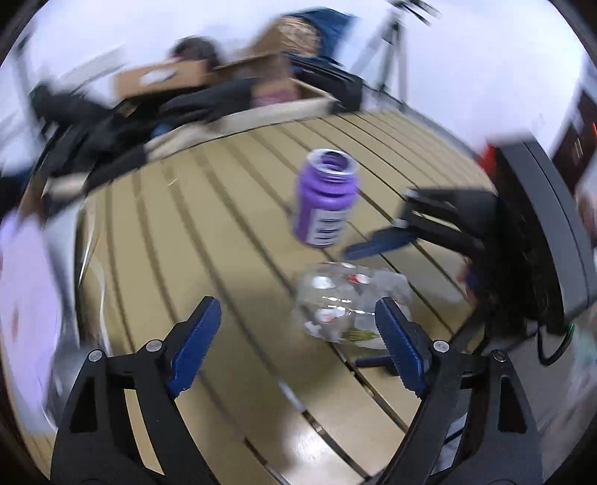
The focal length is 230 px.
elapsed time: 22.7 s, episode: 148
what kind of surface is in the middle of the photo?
it's a tan tabletop made of slats with dark gaps between them.
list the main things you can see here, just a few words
slatted table, purple bottle, clear plastic item, black grippers, cardboard boxes, tripod
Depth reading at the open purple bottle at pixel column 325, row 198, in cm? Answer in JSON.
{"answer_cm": 19.7}
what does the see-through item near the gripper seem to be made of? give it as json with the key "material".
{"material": "clear plastic"}
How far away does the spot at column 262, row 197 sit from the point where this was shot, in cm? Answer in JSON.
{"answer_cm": 29.8}
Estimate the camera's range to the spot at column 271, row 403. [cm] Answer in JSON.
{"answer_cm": 16.1}
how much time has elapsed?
22.7 s
